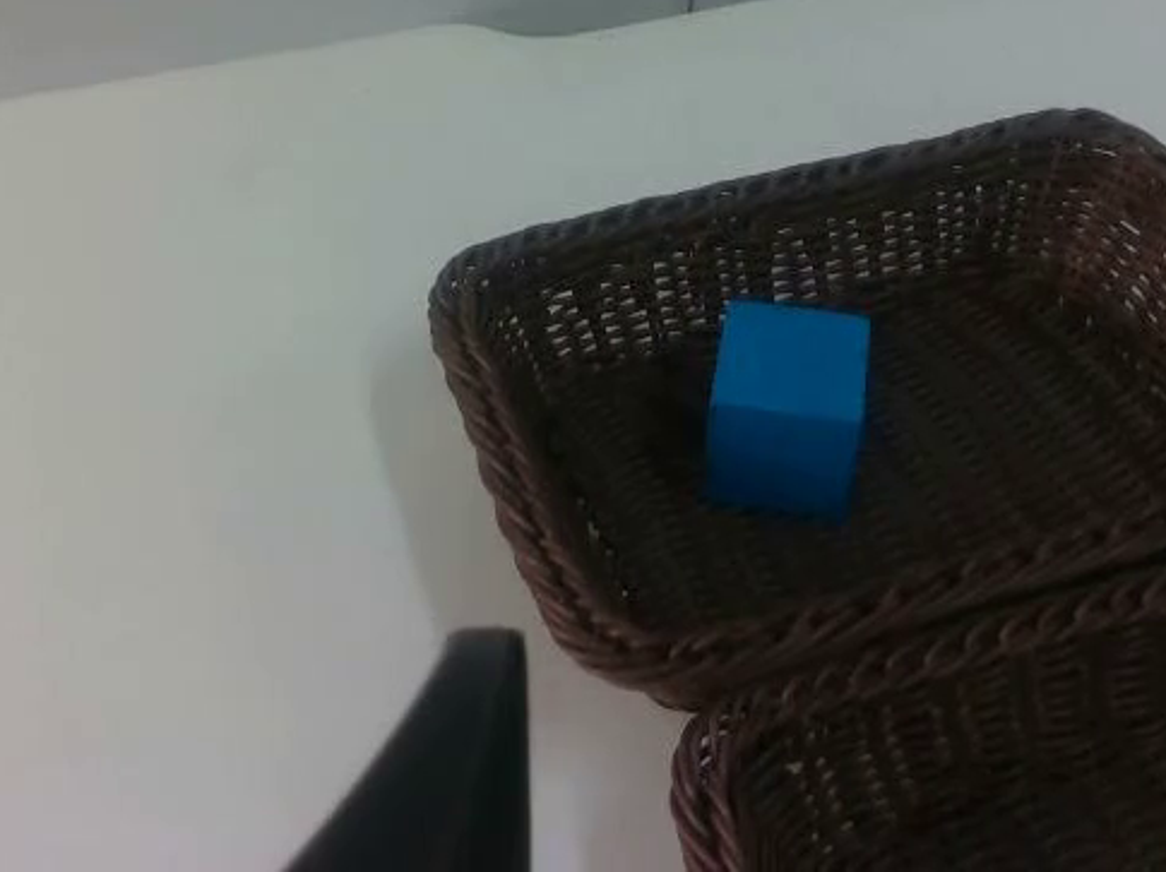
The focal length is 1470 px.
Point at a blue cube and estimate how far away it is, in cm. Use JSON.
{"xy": [789, 385], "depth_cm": 47.7}
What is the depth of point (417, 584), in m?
0.504
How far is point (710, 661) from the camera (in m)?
0.405
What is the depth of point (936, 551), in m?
0.496
